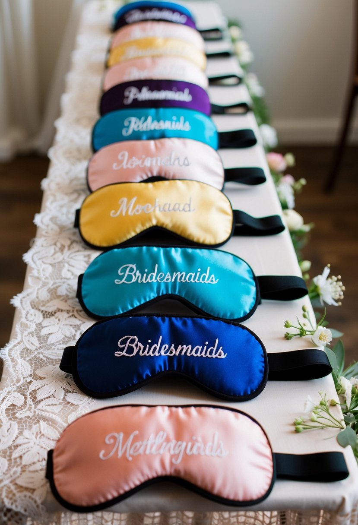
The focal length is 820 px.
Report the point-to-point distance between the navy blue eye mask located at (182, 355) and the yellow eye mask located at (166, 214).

231 mm.

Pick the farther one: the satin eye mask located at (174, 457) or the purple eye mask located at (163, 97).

The purple eye mask.

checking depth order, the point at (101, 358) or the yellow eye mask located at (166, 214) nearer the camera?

The point at (101, 358).

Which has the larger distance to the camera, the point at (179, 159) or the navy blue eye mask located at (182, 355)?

The point at (179, 159).

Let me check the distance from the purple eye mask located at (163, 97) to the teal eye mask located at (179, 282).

426 mm.

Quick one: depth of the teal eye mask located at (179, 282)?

950 mm.

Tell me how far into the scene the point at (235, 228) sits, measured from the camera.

1078 mm.

